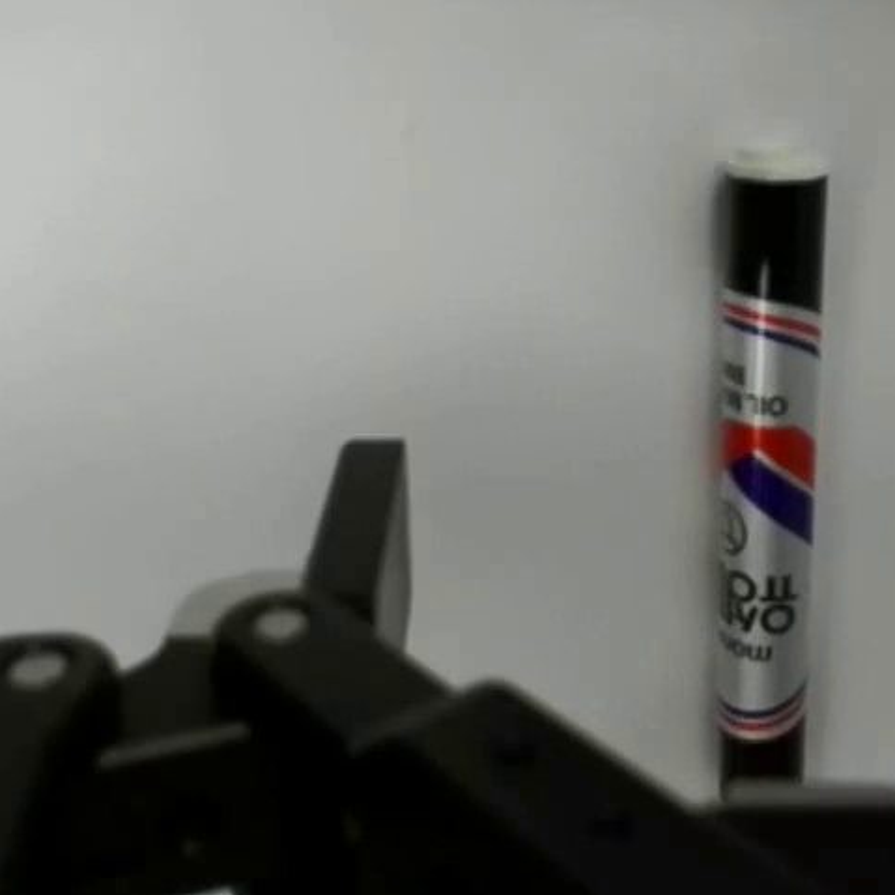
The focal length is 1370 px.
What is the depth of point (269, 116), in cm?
21.9
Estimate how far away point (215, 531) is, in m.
0.239
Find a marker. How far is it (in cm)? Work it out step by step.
Pixel: (781, 172)
Endpoints: (720, 468), (815, 471)
Size in the image = sqrt((815 - 720)^2 + (471 - 468)^2) = 95 px
Real size: about 1.6 cm
Depth = focal length * real size / size in the image = 1370 * 1.6 / 95 = 23.1 cm
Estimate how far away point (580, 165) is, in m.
0.223
